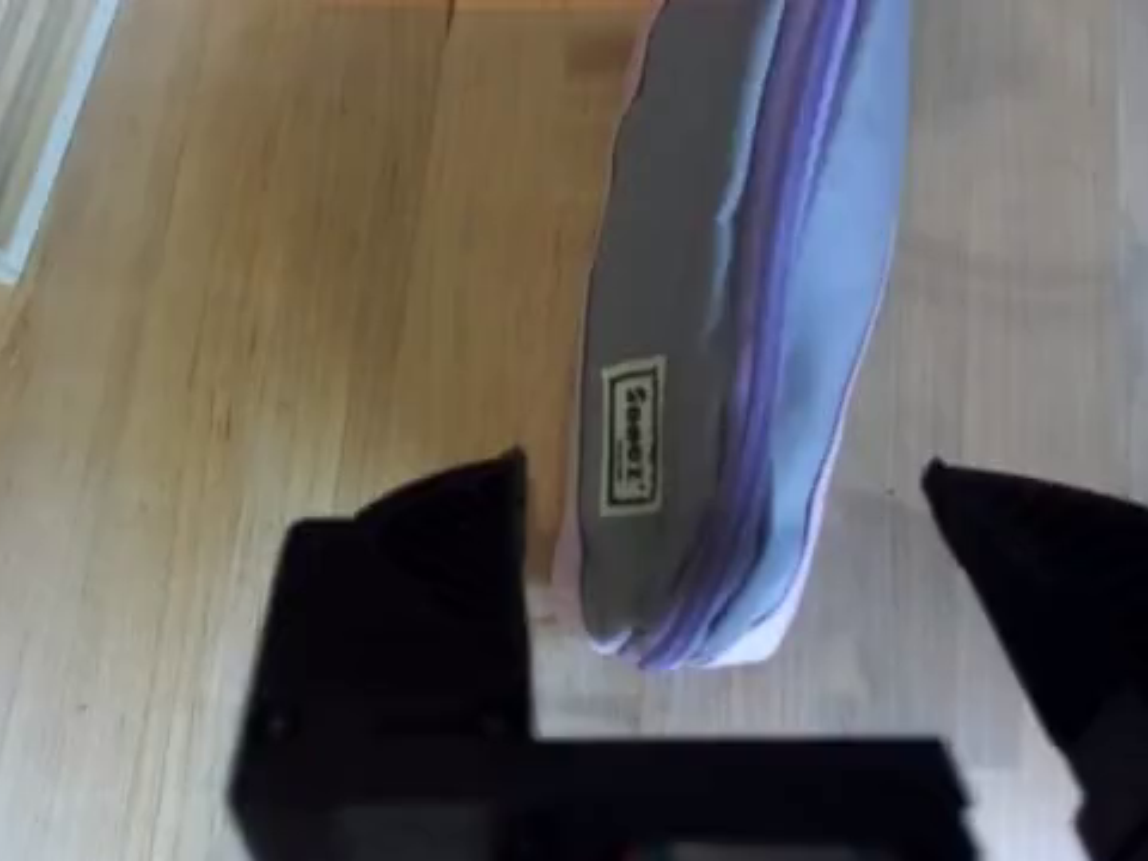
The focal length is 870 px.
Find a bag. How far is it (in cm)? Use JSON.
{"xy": [730, 312], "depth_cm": 19.0}
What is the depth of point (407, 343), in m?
0.297
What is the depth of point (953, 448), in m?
0.272
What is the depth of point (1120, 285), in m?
0.277
